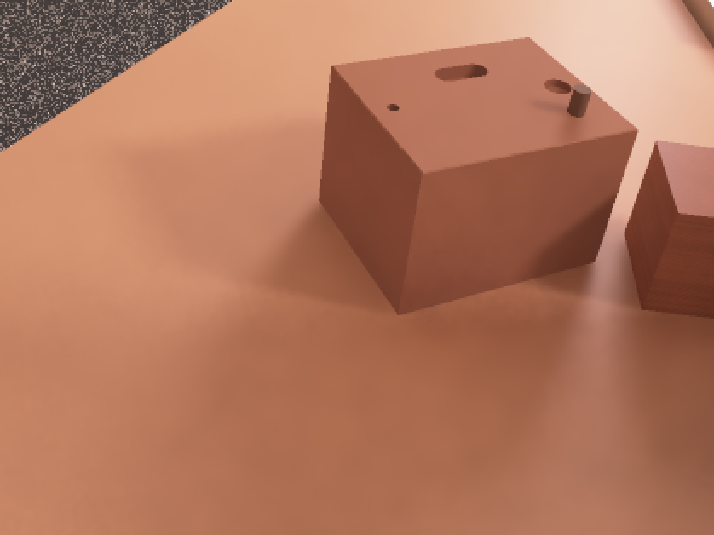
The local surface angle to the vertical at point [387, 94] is 90 degrees.
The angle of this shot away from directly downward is 49 degrees.
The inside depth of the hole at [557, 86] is 0.3 cm.
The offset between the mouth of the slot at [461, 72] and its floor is 0.5 cm.
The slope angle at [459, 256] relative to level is 90 degrees.
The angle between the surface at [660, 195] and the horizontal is 90 degrees.
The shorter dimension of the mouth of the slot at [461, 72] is 1.0 cm.
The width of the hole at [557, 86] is 1.1 cm.
